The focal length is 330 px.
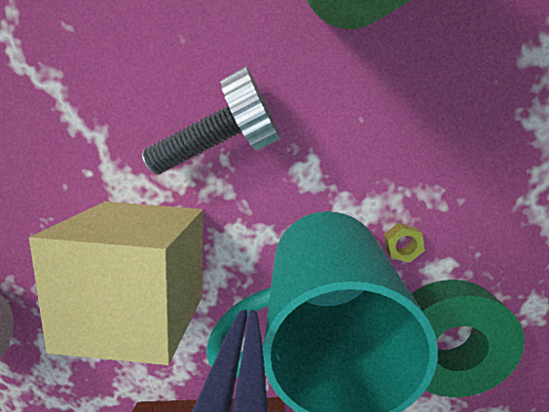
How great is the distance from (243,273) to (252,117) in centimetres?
10.5

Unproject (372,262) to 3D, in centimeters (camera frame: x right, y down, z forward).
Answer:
(4.0, 2.3, 13.3)

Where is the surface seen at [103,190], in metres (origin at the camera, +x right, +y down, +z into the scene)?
(-0.105, -0.010, 0.200)

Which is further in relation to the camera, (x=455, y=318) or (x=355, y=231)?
(x=455, y=318)

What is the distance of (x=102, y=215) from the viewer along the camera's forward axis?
0.577 ft

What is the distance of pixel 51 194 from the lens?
20.2 centimetres

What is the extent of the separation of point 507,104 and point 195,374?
0.852 feet

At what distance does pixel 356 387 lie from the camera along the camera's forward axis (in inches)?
5.74

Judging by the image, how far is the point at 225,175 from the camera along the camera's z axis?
19.3cm

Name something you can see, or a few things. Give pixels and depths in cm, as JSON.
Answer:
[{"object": "block", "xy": [120, 280], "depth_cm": 14.6}, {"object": "nut", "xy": [410, 248], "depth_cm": 19.4}, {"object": "mug", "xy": [339, 332], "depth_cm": 18.3}, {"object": "bolt", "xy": [218, 126], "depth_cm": 16.0}]

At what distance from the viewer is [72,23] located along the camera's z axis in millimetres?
174

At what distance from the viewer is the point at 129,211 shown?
185 millimetres

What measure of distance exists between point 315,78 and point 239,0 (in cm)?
5.5

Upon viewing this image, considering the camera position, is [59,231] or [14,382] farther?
[14,382]

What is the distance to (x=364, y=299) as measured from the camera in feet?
0.65

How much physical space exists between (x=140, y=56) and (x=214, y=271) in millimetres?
133

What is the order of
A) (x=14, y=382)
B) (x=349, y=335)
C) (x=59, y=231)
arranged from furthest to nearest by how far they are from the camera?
(x=14, y=382), (x=349, y=335), (x=59, y=231)

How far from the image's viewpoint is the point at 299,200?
19.5 cm
